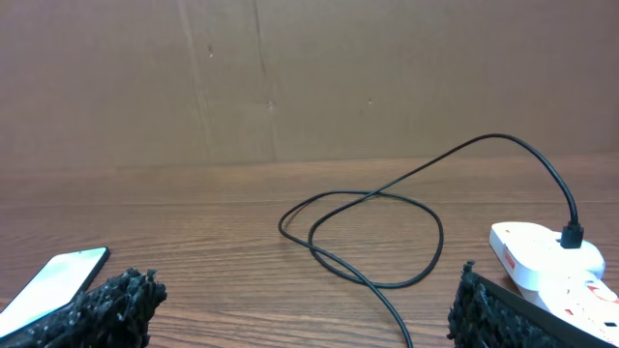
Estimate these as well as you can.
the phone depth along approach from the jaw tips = 21.8 centimetres
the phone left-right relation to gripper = left
